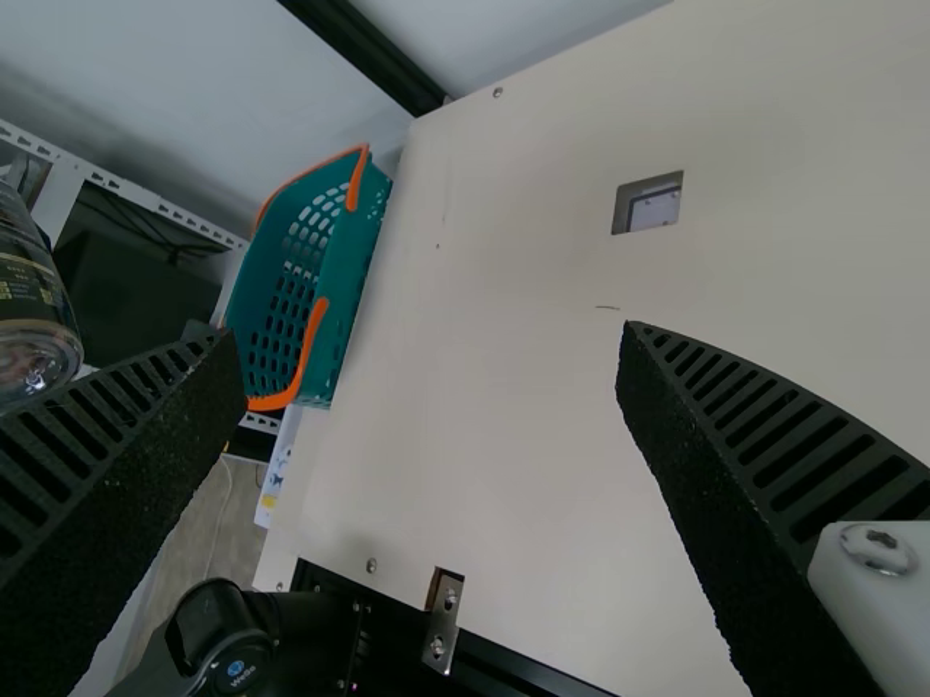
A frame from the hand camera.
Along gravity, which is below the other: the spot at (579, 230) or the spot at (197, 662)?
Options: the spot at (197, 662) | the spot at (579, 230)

the spot at (579, 230)

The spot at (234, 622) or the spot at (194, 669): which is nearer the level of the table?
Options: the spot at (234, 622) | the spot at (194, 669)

the spot at (234, 622)

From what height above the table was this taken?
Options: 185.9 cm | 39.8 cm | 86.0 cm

39.8 cm

